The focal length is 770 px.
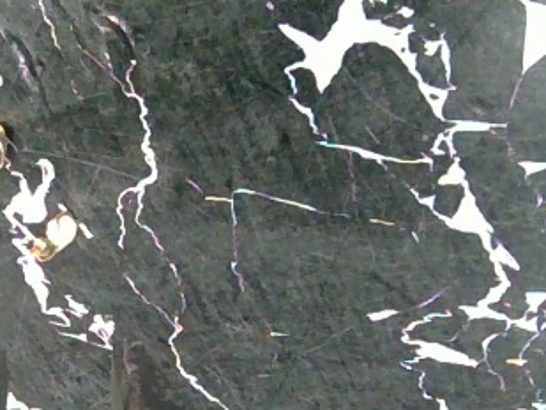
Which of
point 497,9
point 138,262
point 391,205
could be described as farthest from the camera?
point 138,262

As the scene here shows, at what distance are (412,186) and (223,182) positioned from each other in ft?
0.125

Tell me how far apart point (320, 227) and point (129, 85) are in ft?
0.166

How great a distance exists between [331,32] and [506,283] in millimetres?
64

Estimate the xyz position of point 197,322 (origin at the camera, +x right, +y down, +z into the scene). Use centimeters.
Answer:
(-1.9, 2.9, 19.3)

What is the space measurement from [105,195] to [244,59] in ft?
0.156

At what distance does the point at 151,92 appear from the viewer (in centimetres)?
16.0

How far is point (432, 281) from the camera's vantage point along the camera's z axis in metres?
0.173

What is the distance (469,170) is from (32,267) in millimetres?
107

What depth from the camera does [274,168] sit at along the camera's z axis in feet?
0.540

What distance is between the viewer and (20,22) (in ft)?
0.511

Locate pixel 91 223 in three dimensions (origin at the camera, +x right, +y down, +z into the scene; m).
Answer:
(-0.044, 0.004, 0.182)

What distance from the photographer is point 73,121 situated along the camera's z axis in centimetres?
16.7

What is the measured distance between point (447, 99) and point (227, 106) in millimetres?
41

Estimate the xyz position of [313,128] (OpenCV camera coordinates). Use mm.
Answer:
(7, -15, 158)

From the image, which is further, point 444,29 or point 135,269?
point 135,269

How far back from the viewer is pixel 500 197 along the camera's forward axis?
0.525 feet

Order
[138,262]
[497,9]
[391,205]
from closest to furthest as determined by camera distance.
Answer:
1. [497,9]
2. [391,205]
3. [138,262]

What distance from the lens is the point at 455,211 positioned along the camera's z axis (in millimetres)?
163

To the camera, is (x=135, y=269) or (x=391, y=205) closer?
(x=391, y=205)

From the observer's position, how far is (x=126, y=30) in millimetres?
153

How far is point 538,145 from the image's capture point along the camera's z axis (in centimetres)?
15.3

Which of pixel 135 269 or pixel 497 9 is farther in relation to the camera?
pixel 135 269
